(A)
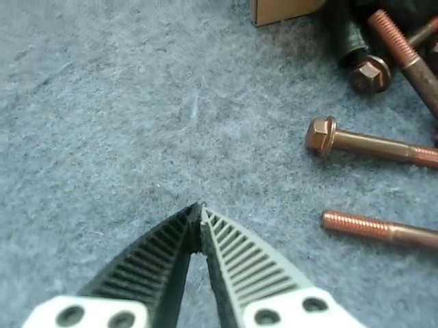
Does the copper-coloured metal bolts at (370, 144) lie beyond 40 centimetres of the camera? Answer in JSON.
{"estimate": false}
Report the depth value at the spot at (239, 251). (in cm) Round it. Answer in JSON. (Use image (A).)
{"estimate_cm": 10}
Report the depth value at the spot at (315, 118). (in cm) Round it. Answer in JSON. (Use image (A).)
{"estimate_cm": 15}
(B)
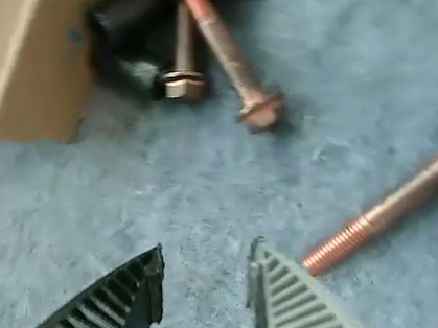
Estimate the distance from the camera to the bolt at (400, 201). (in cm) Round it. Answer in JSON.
{"estimate_cm": 17}
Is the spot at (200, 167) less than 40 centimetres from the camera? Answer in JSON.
{"estimate": true}
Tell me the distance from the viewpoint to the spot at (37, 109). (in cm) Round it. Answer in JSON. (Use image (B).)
{"estimate_cm": 19}
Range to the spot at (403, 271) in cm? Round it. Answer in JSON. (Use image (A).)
{"estimate_cm": 14}
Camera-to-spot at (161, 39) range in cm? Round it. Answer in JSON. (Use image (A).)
{"estimate_cm": 18}
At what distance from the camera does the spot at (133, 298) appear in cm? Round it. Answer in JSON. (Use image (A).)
{"estimate_cm": 8}
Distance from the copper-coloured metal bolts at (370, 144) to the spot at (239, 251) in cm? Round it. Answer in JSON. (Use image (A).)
{"estimate_cm": 9}
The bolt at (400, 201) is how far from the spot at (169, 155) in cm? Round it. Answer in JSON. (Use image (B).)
{"estimate_cm": 9}
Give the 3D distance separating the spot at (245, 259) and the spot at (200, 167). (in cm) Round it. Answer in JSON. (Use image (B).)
{"estimate_cm": 4}
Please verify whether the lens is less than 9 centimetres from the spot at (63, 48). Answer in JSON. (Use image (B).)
{"estimate": false}
